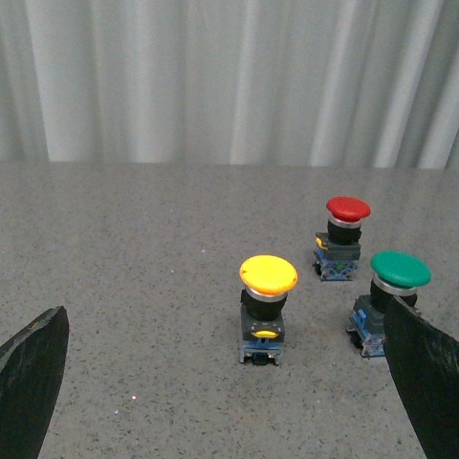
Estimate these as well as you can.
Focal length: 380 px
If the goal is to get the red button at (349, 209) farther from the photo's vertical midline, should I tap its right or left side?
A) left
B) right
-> A
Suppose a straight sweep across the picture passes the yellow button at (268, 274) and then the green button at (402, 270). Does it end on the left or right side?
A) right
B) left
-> A
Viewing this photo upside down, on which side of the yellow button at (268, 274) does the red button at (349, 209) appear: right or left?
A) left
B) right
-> A
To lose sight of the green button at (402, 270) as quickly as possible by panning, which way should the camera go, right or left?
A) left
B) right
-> A
